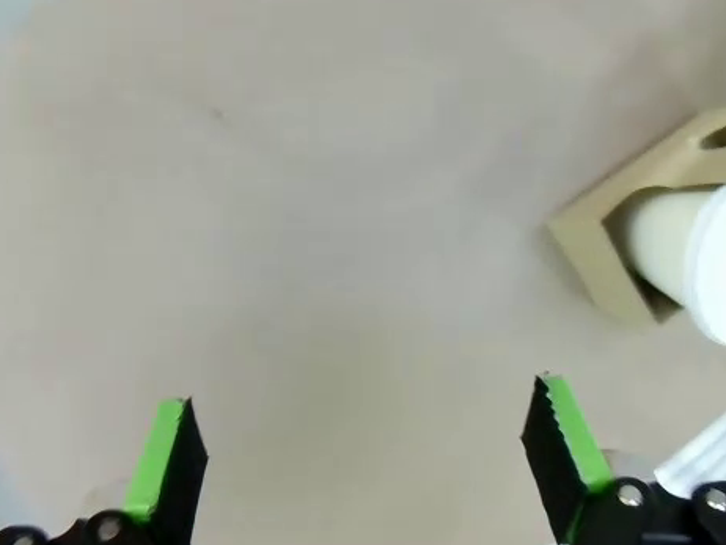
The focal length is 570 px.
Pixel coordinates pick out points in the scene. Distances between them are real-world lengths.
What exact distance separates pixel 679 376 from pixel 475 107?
278 mm

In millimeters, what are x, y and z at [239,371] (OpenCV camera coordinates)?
(-90, 73, 408)

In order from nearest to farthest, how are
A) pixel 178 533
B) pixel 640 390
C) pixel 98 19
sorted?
pixel 178 533 → pixel 98 19 → pixel 640 390

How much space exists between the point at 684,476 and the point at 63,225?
0.701m

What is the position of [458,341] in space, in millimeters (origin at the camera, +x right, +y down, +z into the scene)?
(70, 51, 413)

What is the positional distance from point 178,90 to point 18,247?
18.0 centimetres

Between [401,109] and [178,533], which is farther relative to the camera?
[401,109]

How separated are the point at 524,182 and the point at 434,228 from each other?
0.076m

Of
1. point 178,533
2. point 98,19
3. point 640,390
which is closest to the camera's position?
point 178,533

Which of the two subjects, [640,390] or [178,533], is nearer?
[178,533]

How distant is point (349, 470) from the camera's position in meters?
0.416

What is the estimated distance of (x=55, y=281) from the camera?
399mm

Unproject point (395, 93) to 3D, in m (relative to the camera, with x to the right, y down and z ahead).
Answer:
(0.024, -0.130, 0.400)

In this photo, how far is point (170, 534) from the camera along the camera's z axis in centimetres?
10.1

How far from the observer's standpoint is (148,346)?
1.327 ft

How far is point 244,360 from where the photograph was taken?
408 mm

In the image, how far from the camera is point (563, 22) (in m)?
0.400

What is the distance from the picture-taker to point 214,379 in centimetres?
40.8

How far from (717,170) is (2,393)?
53.3cm

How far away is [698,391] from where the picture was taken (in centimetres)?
42.5

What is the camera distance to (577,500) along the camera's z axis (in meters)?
0.103

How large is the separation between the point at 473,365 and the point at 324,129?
0.204 meters
